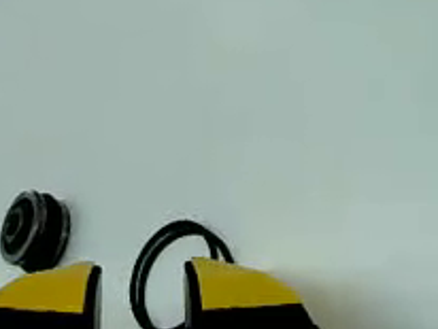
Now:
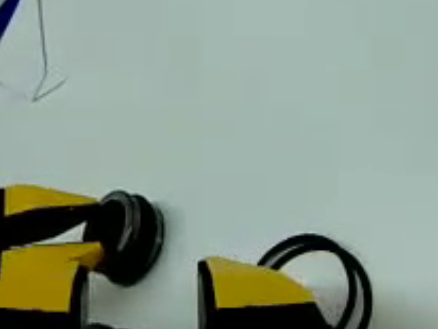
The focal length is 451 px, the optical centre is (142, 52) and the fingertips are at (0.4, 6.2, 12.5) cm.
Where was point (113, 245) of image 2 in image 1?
[24, 240]
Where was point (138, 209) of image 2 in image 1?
[45, 206]
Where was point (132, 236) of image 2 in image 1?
[39, 231]
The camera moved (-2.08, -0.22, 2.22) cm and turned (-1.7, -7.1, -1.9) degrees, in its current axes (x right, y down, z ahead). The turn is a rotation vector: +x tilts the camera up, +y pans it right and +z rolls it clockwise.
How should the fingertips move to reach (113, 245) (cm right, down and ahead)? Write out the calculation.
In image 1: (24, 240)
Lens distortion: too large to triangulate
Estimated depth: about 18.6 cm
Right of the camera: about -1.3 cm
Down from the camera: about 8.5 cm
From the fingertips = (right, down, depth) - fingertips = (-1.3, 8.5, 18.6) - (0.4, 6.2, 12.5) = (-1.7, 2.3, 6.1) cm
Between the fingers? no
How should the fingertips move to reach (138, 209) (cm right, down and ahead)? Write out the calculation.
In image 1: (45, 206)
Lens distortion: too large to triangulate
Estimated depth: about 19.1 cm
Right of the camera: about -0.2 cm
Down from the camera: about 7.0 cm
From the fingertips = (right, down, depth) - fingertips = (-0.2, 7.0, 19.1) - (0.4, 6.2, 12.5) = (-0.6, 0.8, 6.6) cm
Between the fingers? no
